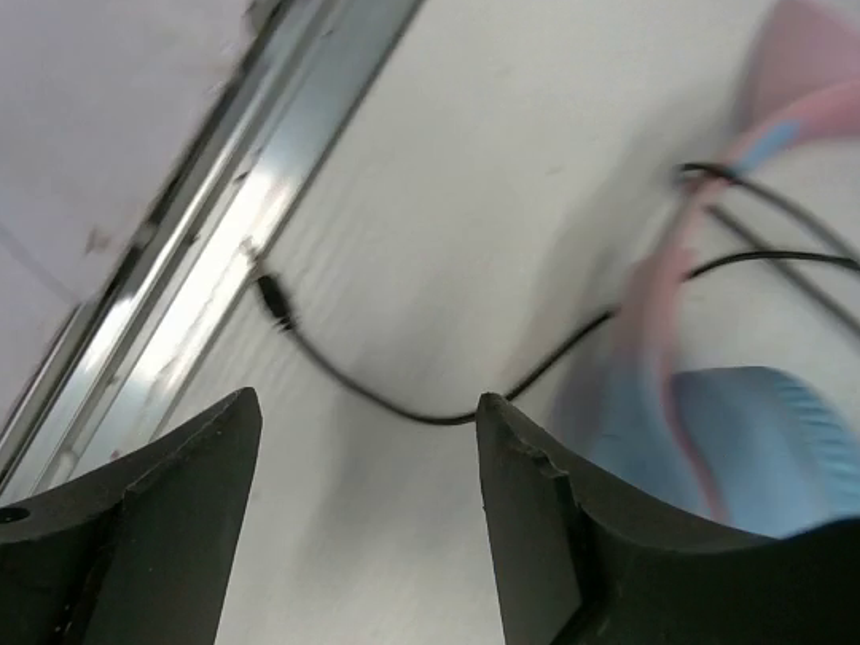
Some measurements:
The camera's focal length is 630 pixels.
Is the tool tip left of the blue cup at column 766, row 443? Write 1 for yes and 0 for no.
1
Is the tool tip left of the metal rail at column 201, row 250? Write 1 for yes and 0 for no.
0
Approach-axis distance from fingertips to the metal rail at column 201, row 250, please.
Roughly 0.081 meters ahead of the tips.
